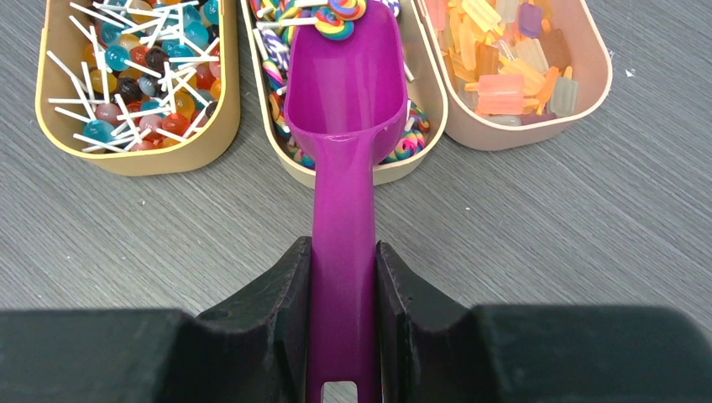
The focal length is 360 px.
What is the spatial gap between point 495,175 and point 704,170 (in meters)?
0.15

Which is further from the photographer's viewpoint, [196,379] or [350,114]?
[350,114]

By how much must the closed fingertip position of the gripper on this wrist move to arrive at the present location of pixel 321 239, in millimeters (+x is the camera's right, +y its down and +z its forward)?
(-8, -6, -23)

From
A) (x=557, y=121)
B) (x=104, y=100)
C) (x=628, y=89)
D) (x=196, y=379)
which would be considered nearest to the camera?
(x=196, y=379)

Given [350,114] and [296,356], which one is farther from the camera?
[350,114]

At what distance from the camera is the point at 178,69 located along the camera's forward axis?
22.2 cm

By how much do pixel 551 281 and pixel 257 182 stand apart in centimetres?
19.5

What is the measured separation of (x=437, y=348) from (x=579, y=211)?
237 millimetres

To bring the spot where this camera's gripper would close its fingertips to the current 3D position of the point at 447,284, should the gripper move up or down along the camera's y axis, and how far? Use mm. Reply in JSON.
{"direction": "down", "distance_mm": 30}

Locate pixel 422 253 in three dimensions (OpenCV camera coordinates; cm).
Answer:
(4.4, 2.9, 22.7)

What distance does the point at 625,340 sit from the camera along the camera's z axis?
0.107 feet

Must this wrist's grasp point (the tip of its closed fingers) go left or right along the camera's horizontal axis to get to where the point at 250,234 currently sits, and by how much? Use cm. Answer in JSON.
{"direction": "left", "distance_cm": 6.0}

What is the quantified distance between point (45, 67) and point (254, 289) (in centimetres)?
20.3

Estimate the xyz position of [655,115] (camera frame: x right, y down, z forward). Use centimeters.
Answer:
(21.6, -6.5, 25.6)

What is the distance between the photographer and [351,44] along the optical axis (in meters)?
0.21

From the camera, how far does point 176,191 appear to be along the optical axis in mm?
230

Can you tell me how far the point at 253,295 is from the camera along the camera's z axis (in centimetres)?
8.9

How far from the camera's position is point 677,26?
0.900 ft

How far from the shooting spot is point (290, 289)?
93mm

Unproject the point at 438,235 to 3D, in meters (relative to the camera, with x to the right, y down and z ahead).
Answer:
(0.055, 0.018, 0.230)

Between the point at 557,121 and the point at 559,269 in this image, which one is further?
the point at 559,269

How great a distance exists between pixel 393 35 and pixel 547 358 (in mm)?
196

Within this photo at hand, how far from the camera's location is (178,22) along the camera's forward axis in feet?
0.76

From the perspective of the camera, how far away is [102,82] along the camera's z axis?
21.5 cm

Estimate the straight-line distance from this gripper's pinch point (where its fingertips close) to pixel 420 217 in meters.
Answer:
0.10

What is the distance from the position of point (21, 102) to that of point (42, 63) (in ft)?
0.22

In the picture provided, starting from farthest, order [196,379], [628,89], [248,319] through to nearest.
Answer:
[628,89], [248,319], [196,379]
